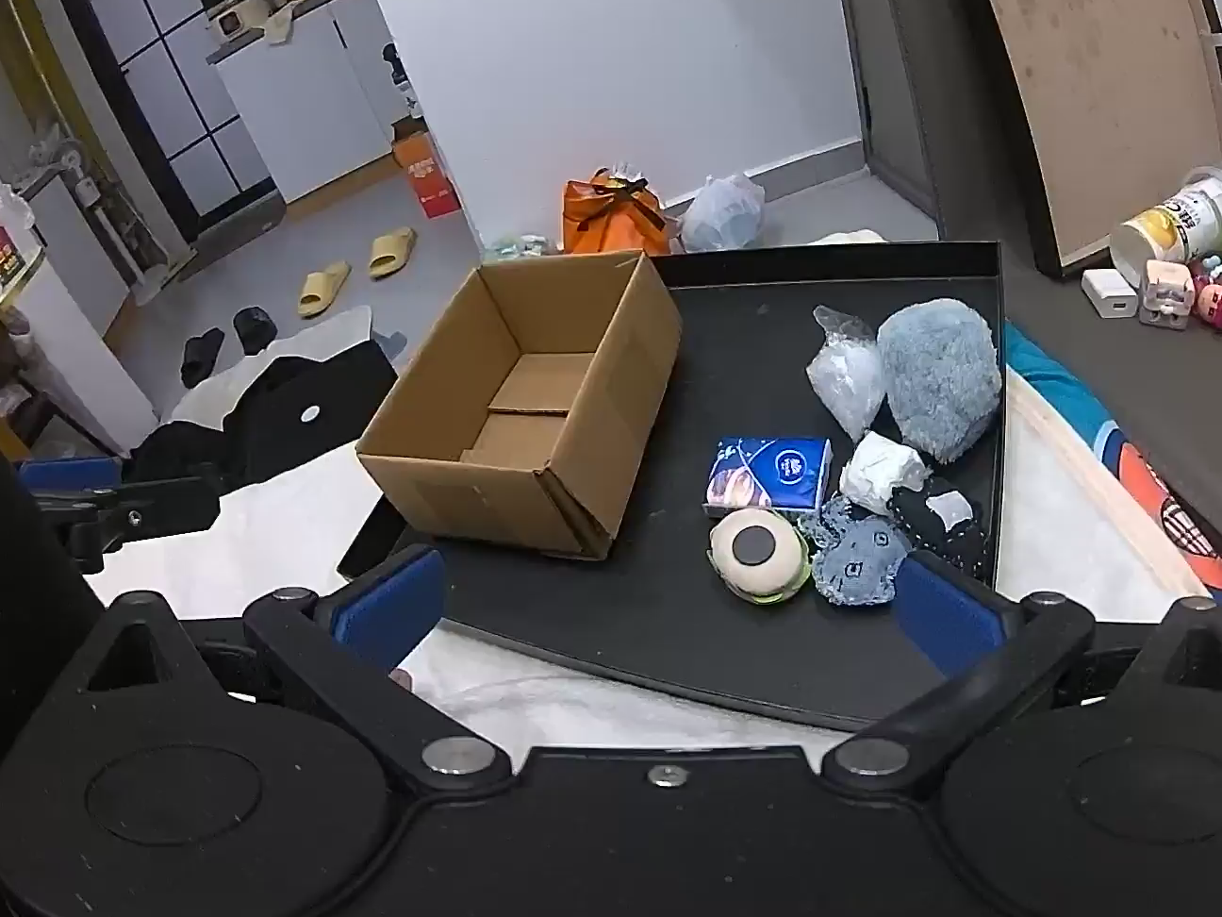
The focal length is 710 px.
In terms of distance to the camera, which is greater: the white cover or the empty cardboard box? -> The empty cardboard box
In terms of distance to the camera, which is greater: the blue tissue pack or the tray lid? -> The tray lid
In terms of distance to the camera, which is greater: the black sock or the can? -> The can
How far do you reckon the blue tissue pack at (767, 475) is from the can at (1178, 225)? -> Approximately 43.0 centimeters
How far would I have to move to get from the fluffy grey-blue ball at (939, 375) to the grey-blue cloth at (857, 559) in a straight line? -> Approximately 11.0 centimeters
